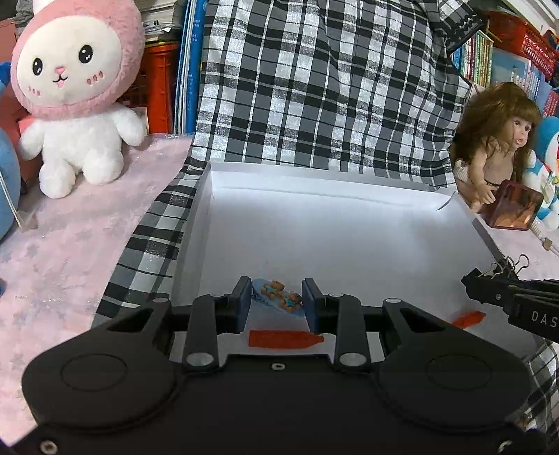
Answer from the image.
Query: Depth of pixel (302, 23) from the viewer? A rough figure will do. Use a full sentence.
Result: The distance from the camera to pixel (302, 23) is 10 inches.
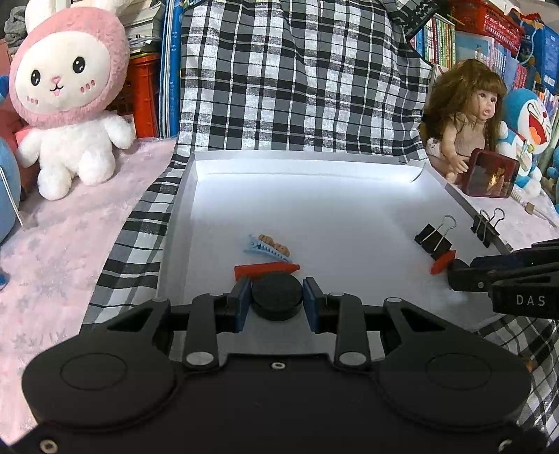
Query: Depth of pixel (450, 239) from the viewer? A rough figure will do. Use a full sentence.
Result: The distance from the camera to pixel (450, 239) is 9 inches.
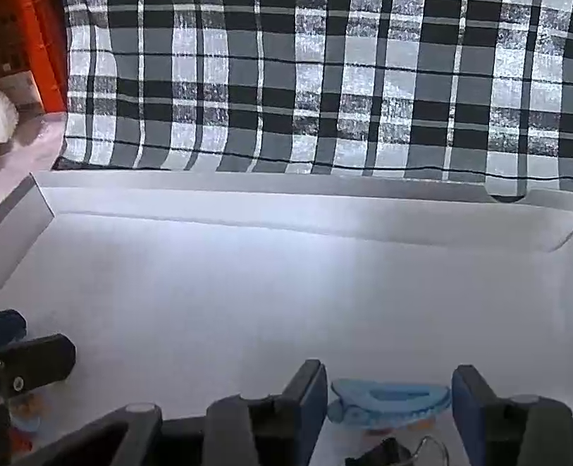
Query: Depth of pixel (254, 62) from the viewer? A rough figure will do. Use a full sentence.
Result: The distance from the camera to pixel (254, 62) is 12 inches.
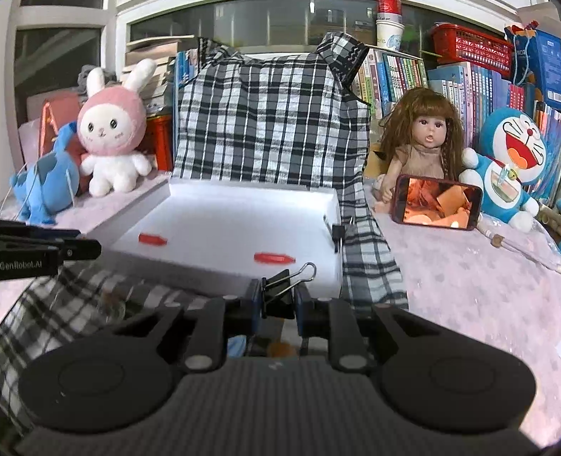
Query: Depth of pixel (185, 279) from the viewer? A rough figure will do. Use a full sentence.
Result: The distance from the camera to pixel (185, 279) is 10 inches.
